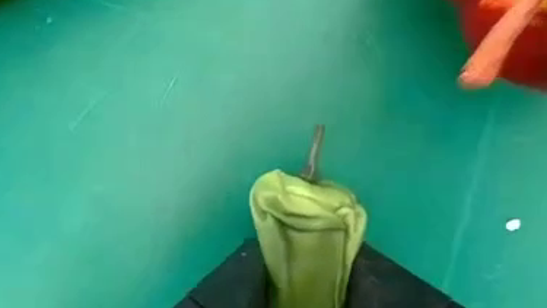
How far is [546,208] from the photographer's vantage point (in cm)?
13.2

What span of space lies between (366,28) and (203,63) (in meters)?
0.04

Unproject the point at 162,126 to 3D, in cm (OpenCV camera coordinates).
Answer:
(-3.0, -0.7, 12.6)

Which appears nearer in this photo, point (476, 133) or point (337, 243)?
point (337, 243)

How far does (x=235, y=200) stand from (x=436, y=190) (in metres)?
0.05

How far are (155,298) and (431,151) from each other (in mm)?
84

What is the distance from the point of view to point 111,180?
0.12m

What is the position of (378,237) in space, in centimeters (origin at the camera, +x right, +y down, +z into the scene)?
(2.8, 2.2, 12.8)

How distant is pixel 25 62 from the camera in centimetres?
12.5

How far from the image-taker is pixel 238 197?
4.96 inches

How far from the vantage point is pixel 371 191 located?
5.04 inches

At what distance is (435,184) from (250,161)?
0.05 m

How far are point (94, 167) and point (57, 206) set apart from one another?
1.4cm

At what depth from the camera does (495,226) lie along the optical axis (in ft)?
0.43

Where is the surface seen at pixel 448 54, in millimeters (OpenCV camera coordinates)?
(47, -27, 132)

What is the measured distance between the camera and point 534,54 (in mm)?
96

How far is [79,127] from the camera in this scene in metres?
0.12

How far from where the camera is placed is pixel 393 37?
5.19 inches

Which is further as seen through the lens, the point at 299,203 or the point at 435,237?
the point at 435,237
